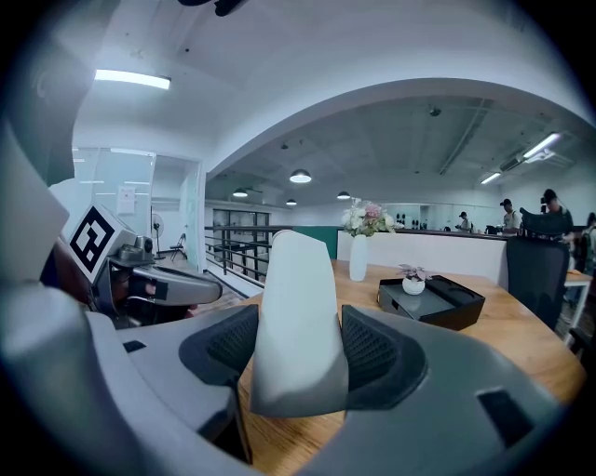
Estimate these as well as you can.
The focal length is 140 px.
[request] Of point 267,150 and point 188,236, which sits deeper in the scene?
[reply] point 267,150
[request] Of point 377,124 and point 401,196, which sits deeper in the scene?
[reply] point 401,196
[request] Of point 169,245 and point 320,113, which sits deeper in the scene?
[reply] point 169,245
[request] For this image, determine the depth of point 294,148. Answer in centimeters.
[reply] about 351cm
